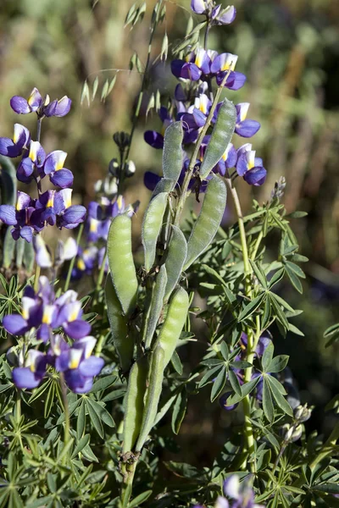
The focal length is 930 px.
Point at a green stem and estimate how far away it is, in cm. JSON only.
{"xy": [248, 330], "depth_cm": 76.3}
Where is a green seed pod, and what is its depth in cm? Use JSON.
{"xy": [152, 394], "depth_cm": 67.0}
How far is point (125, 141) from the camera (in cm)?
85.1
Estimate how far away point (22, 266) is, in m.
0.917
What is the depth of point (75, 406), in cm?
72.0
